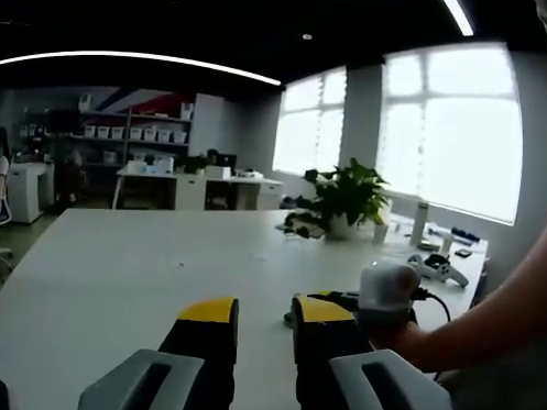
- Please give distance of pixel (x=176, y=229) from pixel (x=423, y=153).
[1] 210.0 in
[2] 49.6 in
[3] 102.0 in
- 3
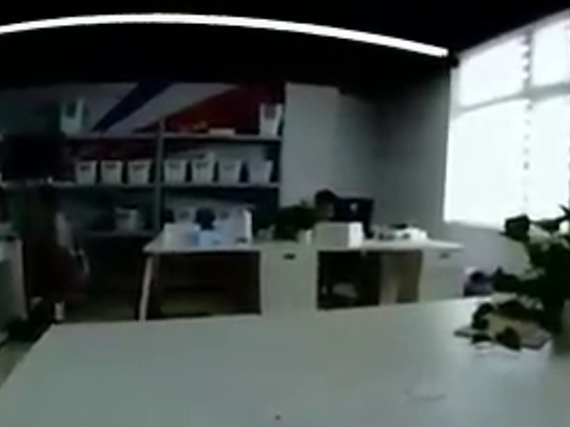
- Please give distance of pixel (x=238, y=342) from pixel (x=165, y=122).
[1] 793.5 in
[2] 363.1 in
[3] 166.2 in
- 3
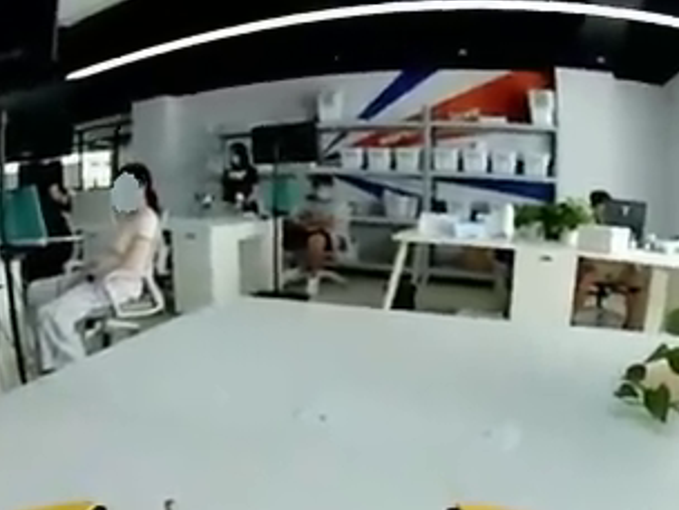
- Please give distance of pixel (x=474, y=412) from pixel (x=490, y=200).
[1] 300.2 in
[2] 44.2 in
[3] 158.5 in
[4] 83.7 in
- 3
